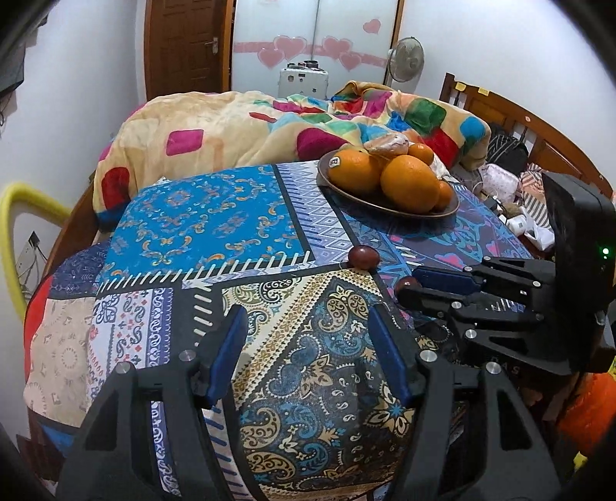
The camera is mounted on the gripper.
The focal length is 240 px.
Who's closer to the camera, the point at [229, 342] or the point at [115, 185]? the point at [229, 342]
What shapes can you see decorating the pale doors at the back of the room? The pale doors have pink hearts along a pink band.
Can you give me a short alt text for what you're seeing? Black grippers reach over a patterned cloth with a dish of orange fruit in a bedroom.
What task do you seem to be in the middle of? Handling fruit, perhaps sorting it
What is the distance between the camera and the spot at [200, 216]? ~9.2 in
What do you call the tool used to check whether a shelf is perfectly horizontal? A spirit level
